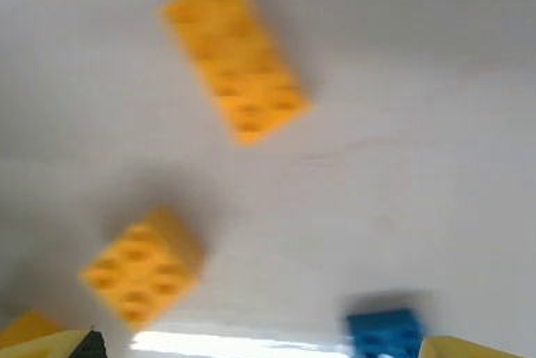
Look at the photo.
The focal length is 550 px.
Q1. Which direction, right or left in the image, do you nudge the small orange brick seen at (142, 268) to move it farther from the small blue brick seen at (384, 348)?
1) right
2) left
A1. 2

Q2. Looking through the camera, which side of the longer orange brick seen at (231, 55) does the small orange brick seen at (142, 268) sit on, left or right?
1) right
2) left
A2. 2

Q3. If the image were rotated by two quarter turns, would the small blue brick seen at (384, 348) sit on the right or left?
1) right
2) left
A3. 2

